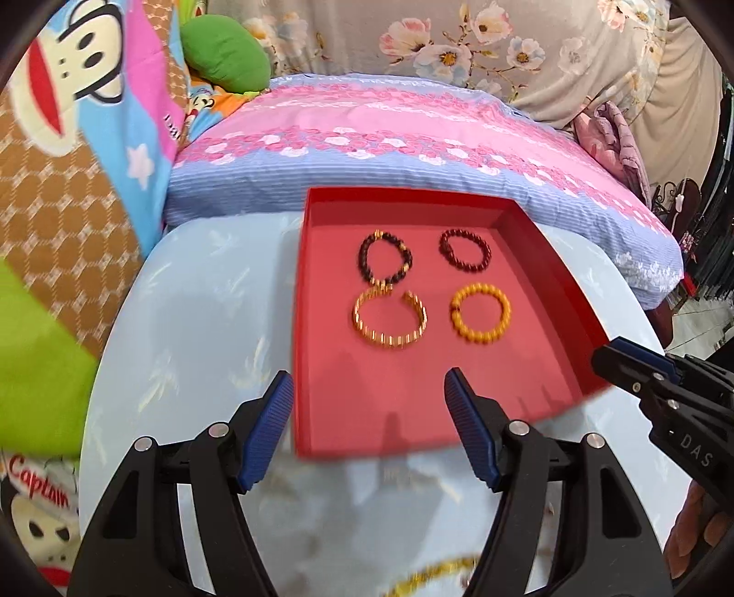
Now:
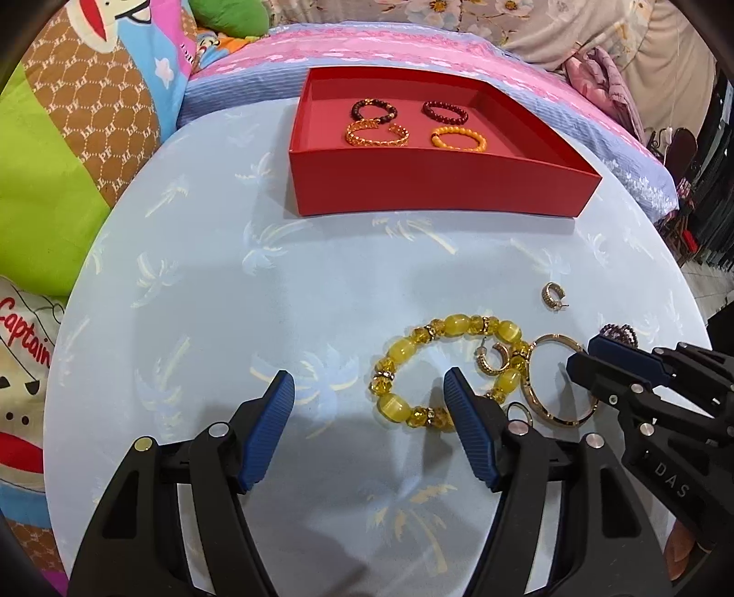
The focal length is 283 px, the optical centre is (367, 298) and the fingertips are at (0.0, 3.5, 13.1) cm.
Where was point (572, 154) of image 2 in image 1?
[594, 325]
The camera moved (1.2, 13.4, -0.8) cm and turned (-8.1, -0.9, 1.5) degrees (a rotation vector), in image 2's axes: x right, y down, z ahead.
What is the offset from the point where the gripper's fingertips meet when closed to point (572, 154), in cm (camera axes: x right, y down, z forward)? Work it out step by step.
In image 1: (594, 325)
Lens distortion: too large to triangulate
Depth by eye ≈ 18.3 cm
Right of the camera ≈ 18.8 cm
Down from the camera ≈ -13.1 cm
From the fingertips = (right, down, depth) - fingertips = (18.8, -13.1, 18.3) - (0.0, 3.5, 13.1) = (18.8, -16.6, 5.2) cm
Between the fingers? no
